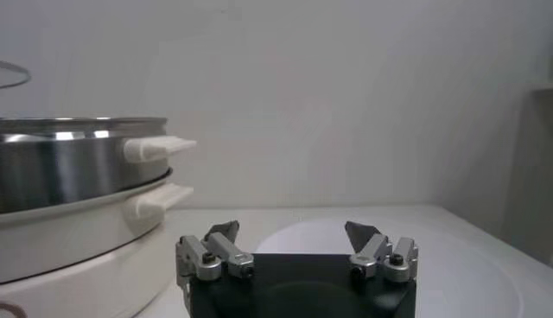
A ruler laid along the handle at pixel column 147, row 149 would read about 8 centimeters.
